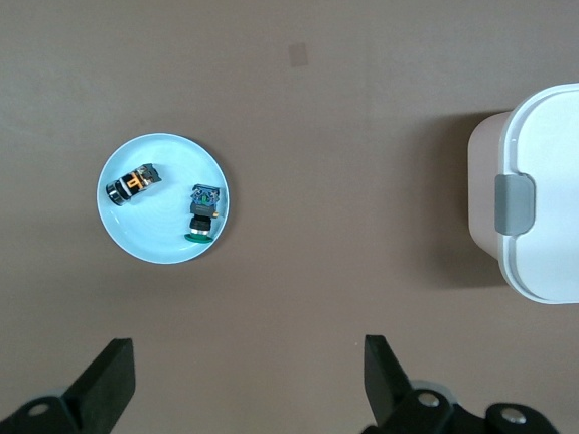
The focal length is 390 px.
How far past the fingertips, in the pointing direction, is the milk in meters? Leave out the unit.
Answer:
No milk visible
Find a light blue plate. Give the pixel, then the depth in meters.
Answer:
[163, 156], 0.549 meters
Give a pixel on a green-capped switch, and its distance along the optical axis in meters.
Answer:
[201, 214], 0.533 meters
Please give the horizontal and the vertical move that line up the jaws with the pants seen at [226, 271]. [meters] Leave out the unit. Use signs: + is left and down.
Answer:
Not in this picture
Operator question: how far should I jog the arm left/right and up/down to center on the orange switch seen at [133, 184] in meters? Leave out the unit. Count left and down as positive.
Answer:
(+0.181, -0.047)
